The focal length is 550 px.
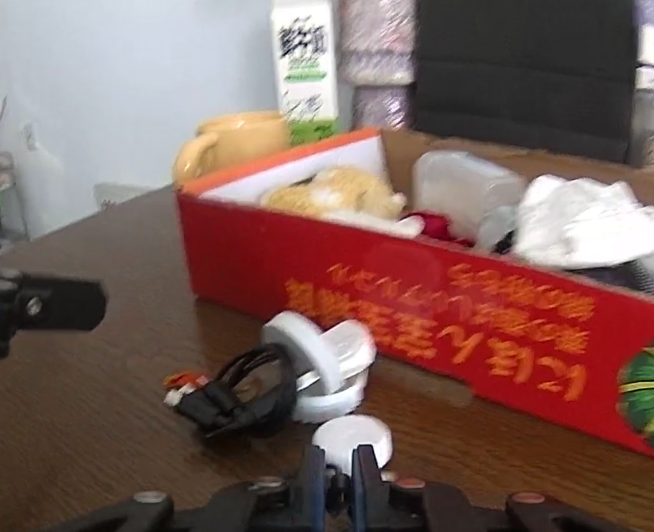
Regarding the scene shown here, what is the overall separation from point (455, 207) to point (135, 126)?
100.3 cm

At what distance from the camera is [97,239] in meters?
0.469

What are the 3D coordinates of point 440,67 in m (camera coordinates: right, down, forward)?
(0.133, -0.239, 0.613)

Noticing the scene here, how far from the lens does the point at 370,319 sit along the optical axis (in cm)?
25.6

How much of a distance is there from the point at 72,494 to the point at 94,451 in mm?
27

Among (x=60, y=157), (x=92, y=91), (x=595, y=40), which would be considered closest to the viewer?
(x=595, y=40)

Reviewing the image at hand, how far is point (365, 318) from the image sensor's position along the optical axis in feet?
0.848

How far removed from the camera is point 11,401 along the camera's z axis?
249mm

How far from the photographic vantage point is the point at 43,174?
152.9 cm

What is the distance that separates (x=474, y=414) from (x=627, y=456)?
71 mm

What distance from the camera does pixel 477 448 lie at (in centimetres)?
20.6

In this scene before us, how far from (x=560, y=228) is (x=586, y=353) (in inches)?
3.05

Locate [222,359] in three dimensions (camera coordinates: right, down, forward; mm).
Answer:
(-54, 48, 276)

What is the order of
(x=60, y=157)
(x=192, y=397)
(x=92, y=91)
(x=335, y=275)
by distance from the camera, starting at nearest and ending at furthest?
(x=192, y=397), (x=335, y=275), (x=92, y=91), (x=60, y=157)

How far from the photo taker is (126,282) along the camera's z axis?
0.377 meters

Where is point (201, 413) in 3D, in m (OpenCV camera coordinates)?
(-0.052, 0.059, 0.212)

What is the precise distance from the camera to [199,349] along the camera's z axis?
0.945 ft

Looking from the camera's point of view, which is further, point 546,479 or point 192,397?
point 192,397

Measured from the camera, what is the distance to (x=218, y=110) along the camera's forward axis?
100.0 cm

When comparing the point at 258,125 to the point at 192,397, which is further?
the point at 258,125

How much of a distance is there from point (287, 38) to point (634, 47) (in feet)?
1.330

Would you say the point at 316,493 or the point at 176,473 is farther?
the point at 176,473

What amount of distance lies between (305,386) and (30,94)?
1.629m
